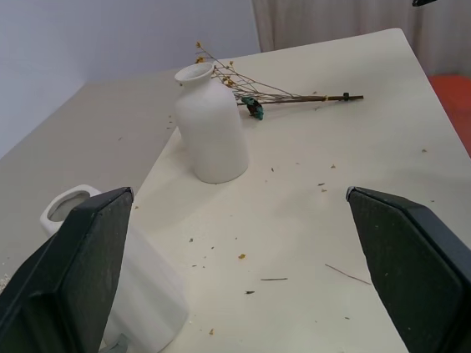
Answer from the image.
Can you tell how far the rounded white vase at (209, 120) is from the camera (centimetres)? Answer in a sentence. From the lens, the rounded white vase at (209, 120) is about 38.0 centimeters away.
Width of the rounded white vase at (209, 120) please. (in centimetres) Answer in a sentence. The breadth of the rounded white vase at (209, 120) is about 7.4 centimeters.
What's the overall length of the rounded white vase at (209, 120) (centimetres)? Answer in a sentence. End to end, the rounded white vase at (209, 120) spans about 14.8 centimeters.
